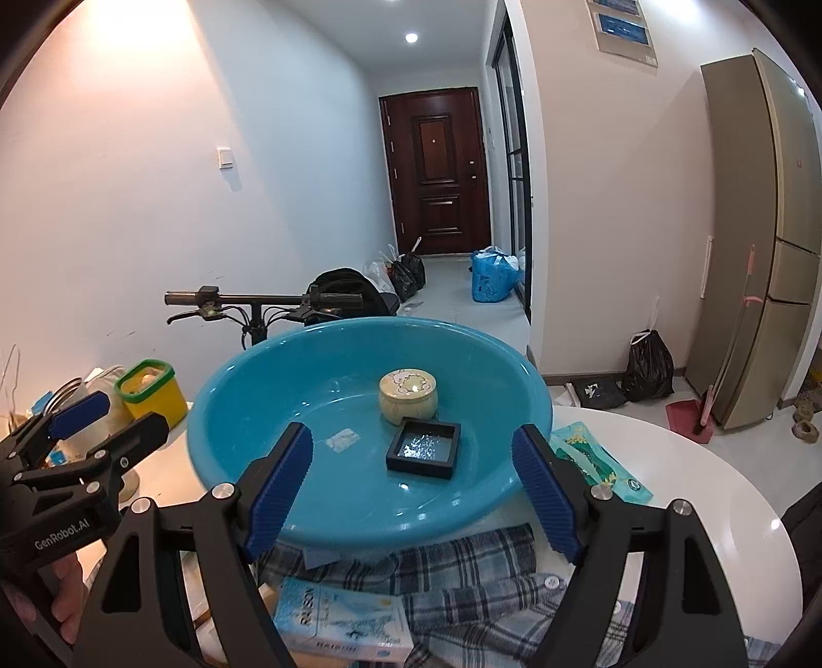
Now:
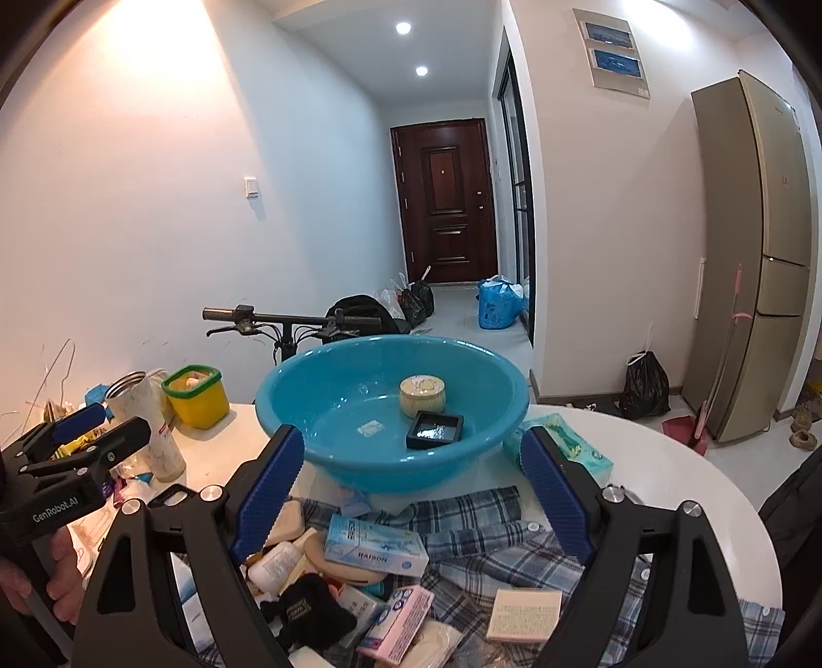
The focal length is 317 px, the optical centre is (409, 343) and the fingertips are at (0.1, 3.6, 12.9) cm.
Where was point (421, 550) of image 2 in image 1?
[403, 631]
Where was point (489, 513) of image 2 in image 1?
[494, 563]
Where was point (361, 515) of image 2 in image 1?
[328, 566]
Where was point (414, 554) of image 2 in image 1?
[393, 641]
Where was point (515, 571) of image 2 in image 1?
[527, 642]
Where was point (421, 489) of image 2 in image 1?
[405, 533]
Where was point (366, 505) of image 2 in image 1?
[335, 552]
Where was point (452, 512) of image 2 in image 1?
[447, 562]
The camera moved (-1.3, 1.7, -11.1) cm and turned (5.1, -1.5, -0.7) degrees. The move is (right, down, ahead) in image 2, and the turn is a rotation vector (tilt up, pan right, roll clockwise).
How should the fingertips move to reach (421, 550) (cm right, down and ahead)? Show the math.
In image 1: (403, 631)
Lens distortion: too large to triangulate
Depth ≈ 23.4 cm
Right of the camera ≈ 1.0 cm
Down from the camera ≈ 18.1 cm
From the fingertips = (right, down, depth) - fingertips = (1.0, 18.1, 23.4) - (0.1, 3.6, 12.9) = (0.9, 14.5, 10.5) cm
Between the fingers? no
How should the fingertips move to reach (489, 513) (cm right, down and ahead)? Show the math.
In image 1: (494, 563)
Lens distortion: too large to triangulate
Depth ≈ 30.2 cm
Right of the camera ≈ 8.7 cm
Down from the camera ≈ 18.6 cm
From the fingertips = (right, down, depth) - fingertips = (8.7, 18.6, 30.2) - (0.1, 3.6, 12.9) = (8.6, 15.0, 17.3) cm
Between the fingers? no
